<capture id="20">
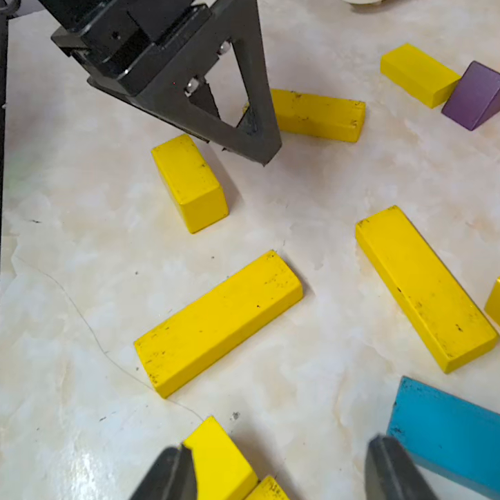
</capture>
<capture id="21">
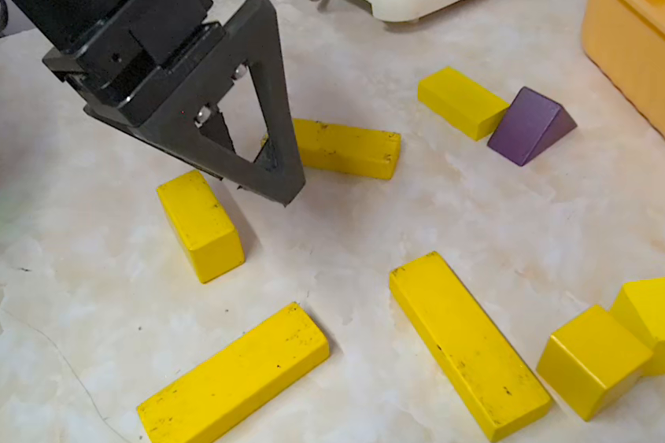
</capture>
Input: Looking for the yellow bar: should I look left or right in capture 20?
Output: right
